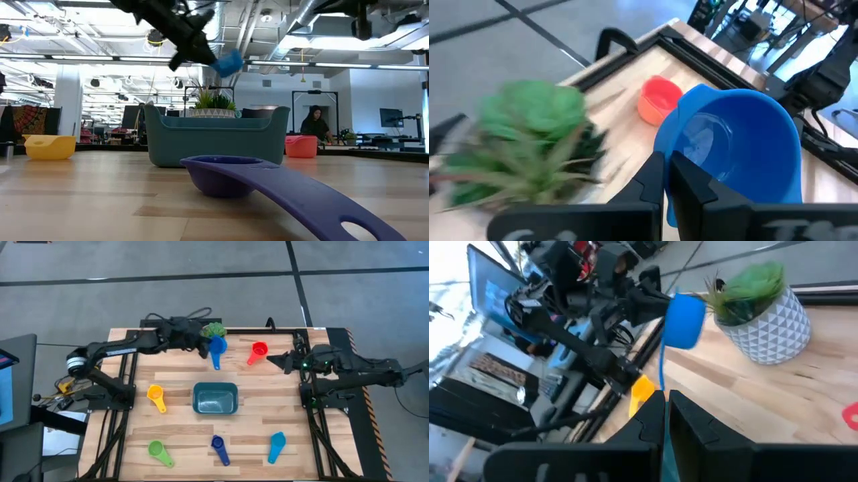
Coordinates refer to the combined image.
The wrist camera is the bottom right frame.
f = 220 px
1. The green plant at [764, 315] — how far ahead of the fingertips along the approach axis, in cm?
approximately 25.2 cm
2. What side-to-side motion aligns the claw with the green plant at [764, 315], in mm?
right 176 mm
